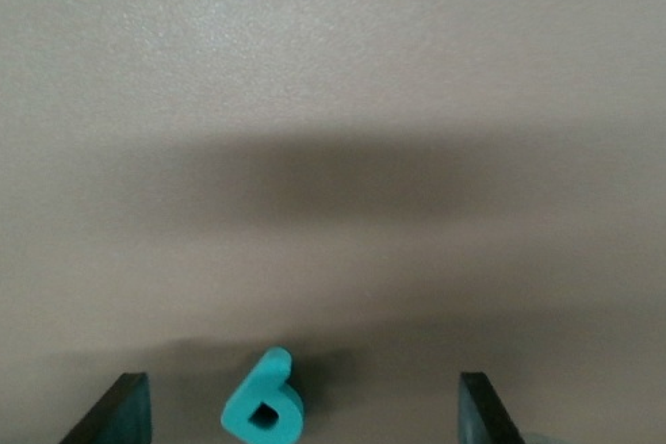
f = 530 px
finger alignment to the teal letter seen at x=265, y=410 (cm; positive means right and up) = [-1.5, -1.8]
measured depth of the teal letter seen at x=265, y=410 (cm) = 18.2
